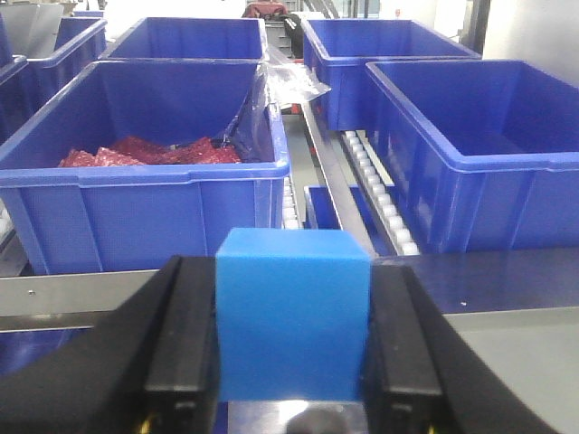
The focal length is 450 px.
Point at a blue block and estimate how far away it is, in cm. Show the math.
Pixel: (293, 312)
Opposite edges: (293, 230), (293, 398)
Size in the image = 398 − 230 = 168 px
Actual size ≈ 4.0 cm
Distance from the camera = focal length × actual size / size in the image = 450 × 4.0 / 168 = 10.7 cm
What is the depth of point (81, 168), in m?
0.50
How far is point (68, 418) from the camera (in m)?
0.06
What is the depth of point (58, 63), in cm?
87.6
